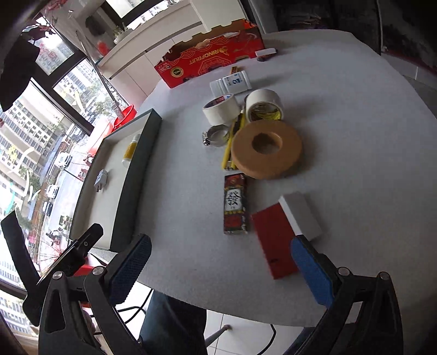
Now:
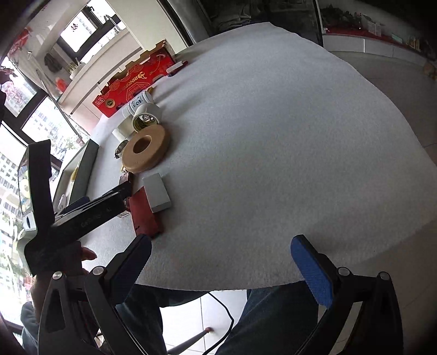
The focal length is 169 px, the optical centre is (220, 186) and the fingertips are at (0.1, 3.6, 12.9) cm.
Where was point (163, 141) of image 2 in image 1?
[301, 149]
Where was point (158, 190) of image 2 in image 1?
[306, 215]
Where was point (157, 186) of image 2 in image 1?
[303, 210]
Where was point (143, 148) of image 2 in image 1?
[266, 148]
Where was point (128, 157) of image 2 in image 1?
[244, 155]
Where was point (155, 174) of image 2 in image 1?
[297, 192]
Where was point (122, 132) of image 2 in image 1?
[221, 114]
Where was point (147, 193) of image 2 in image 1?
[288, 215]
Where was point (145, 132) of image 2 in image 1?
[267, 127]
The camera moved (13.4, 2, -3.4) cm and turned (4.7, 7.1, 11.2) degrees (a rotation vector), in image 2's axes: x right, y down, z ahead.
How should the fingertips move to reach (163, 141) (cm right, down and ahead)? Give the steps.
Same point in image 1: (301, 149)
Lens distortion: too large to triangulate
Estimated depth ≈ 21.0 cm
Right of the camera ≈ -7.6 cm
Down from the camera ≈ -6.0 cm
Offset = (right, down, depth) − fingertips = (-7.6, -6.0, 21.0) − (0.1, 3.6, 12.9) = (-7.7, -9.6, 8.1) cm
Between the fingers? no
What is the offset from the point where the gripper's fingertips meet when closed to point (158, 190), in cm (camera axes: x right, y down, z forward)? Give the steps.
Same point in image 1: (306, 215)
Lens distortion: too large to triangulate
Estimated depth ≈ 17.7 cm
Right of the camera ≈ -6.8 cm
Down from the camera ≈ 0.4 cm
Offset = (right, down, depth) − fingertips = (-6.8, 0.4, 17.7) − (0.1, 3.6, 12.9) = (-6.9, -3.2, 4.8) cm
Between the fingers? no
